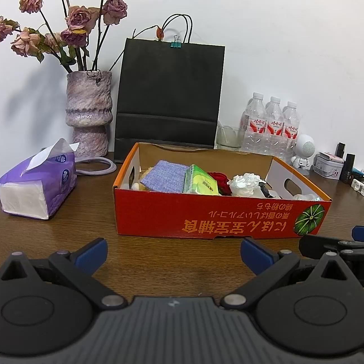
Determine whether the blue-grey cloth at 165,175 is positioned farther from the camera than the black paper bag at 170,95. No.
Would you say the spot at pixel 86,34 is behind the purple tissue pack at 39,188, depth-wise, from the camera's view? Yes.
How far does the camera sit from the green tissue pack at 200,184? ~0.284m.
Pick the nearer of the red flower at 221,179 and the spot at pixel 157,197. The spot at pixel 157,197.
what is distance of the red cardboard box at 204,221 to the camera ~0.266m.
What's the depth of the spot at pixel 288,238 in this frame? ~0.297m.
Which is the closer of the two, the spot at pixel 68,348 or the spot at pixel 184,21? The spot at pixel 68,348.
